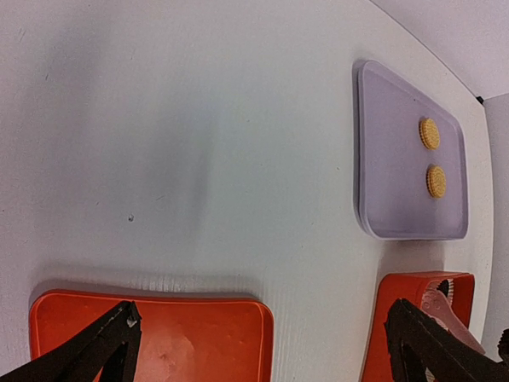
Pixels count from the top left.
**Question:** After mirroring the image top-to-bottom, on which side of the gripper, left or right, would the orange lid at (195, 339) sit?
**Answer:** left

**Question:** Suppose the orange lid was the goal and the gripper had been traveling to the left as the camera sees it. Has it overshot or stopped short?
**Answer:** stopped short

